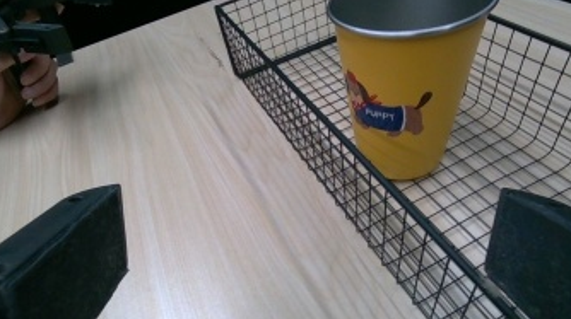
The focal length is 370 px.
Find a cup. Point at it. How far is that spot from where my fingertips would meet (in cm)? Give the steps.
Where the fingertips would meet: at (297, 190), depth ≈ 11.2 cm
Cup: at (409, 67), depth ≈ 18.2 cm
Forward = object depth - fingertip depth = 18.2 - 11.2 = 7.0 cm
Right of the fingertips ≈ 6.1 cm
Down from the fingertips ≈ -5.7 cm
Straight-line distance = √(forward² + right² + down²) = √(7.0² + 6.1² + (-5.7)²) = 10.9 cm
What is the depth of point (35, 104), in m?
0.406
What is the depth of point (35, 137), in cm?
38.8
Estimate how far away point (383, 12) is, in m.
0.241
